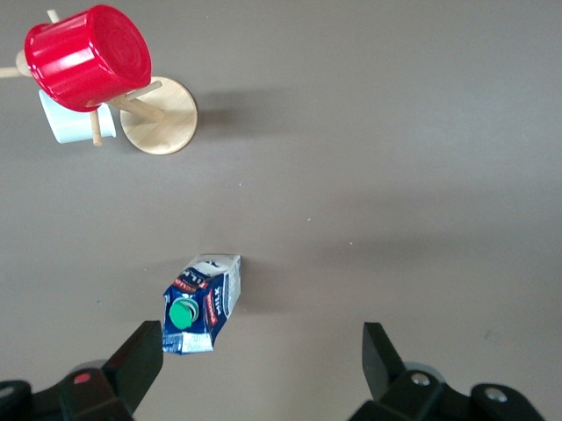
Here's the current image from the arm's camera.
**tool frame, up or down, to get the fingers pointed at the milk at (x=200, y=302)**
down

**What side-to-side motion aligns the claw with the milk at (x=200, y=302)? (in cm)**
left: 9.1

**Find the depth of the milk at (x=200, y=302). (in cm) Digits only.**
41.4

